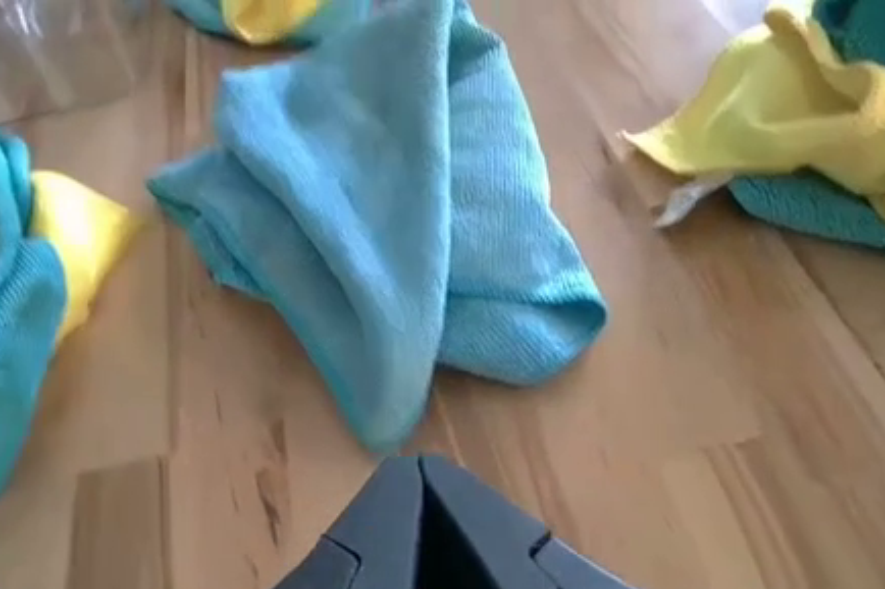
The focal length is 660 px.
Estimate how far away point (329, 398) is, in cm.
27.2
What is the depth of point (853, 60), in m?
0.264
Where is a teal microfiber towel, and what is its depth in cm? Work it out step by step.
Pixel: (359, 210)
Endpoints: (243, 290), (542, 156)
Size in pixels = sqrt((542 - 243)^2 + (290 - 156)^2) = 328 px
Physical size: about 13.7 cm
Depth = focal length * physical size / size in pixels = 660 * 13.7 / 328 = 27.6 cm
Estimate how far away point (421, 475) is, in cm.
9.4
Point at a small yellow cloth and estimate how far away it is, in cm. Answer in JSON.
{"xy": [794, 111], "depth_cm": 25.9}
